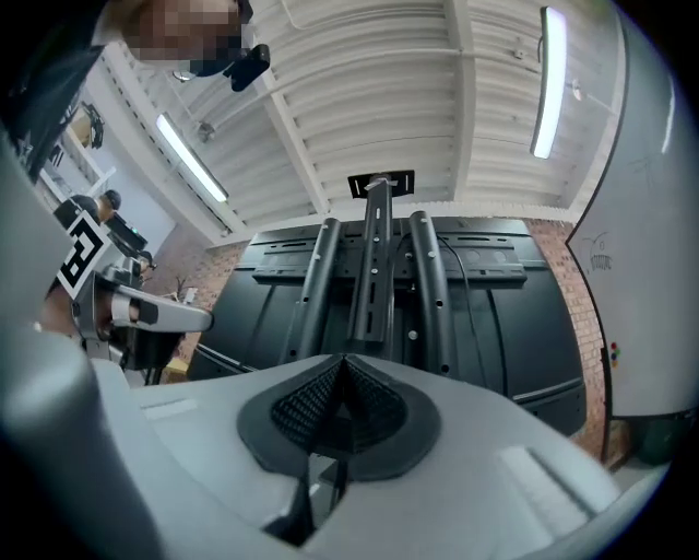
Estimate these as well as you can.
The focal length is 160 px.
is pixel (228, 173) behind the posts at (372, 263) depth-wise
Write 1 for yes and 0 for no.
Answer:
1
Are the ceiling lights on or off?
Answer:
The ceiling lights are on.
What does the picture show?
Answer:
A wide-angle view past a gripper toward the back of a large black panel on a metal mount, in a room with a white beamed ceiling, a whiteboard and a person at the upper left.
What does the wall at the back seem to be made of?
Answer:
Reddish-brown brick.
